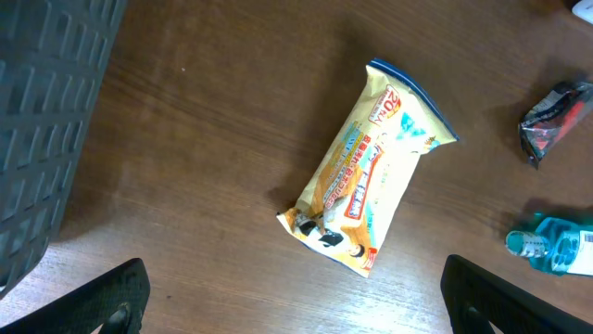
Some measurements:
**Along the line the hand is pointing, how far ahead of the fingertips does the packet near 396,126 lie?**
Approximately 224 millimetres

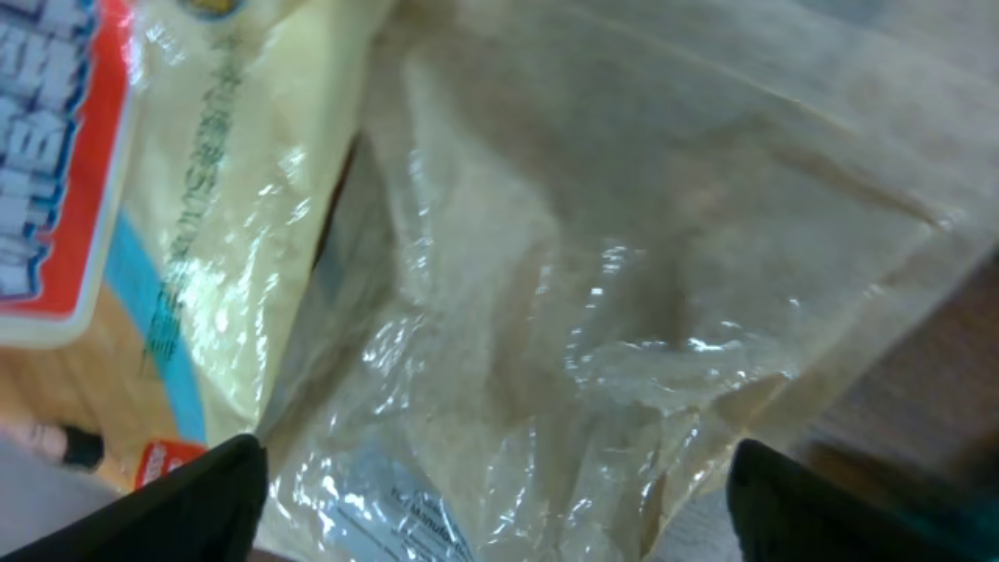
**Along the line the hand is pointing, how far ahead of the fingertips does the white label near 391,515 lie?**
Approximately 32 millimetres

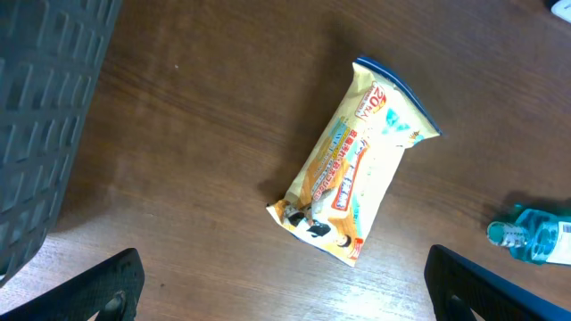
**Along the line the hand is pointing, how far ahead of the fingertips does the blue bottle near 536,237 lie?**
Approximately 217 millimetres

